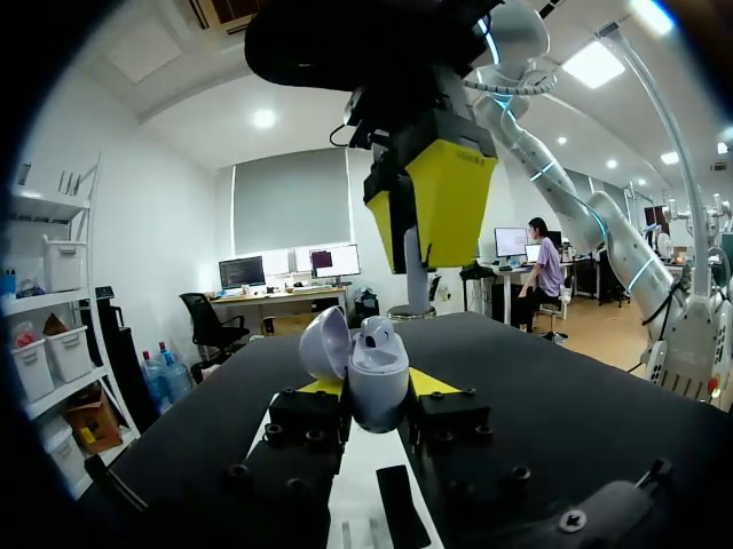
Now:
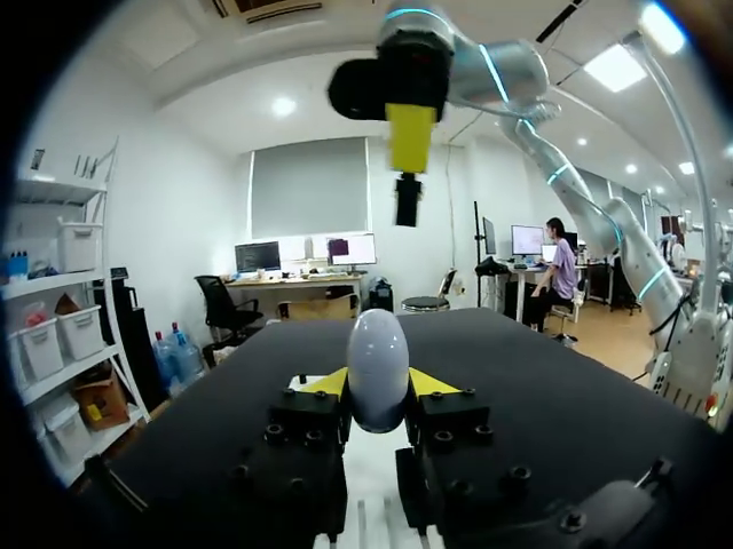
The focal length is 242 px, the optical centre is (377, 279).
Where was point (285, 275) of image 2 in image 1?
[270, 289]
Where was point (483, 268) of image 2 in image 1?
[468, 272]
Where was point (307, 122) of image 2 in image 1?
[288, 134]
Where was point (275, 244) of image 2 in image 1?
[259, 258]
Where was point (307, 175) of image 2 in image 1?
[288, 188]
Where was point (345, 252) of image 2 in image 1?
[328, 264]
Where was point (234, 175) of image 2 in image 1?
[215, 190]
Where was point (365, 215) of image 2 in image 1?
[348, 226]
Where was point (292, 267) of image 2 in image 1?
[276, 281]
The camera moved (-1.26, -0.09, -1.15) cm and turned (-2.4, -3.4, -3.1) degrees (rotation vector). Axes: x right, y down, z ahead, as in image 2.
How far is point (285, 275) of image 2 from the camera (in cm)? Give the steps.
Match in image 1: (270, 289)
Lens distortion: too large to triangulate
Depth: about 245.4 cm
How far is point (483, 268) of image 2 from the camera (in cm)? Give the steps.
Match in image 1: (468, 272)
Lens distortion: too large to triangulate
Depth: about 209.6 cm
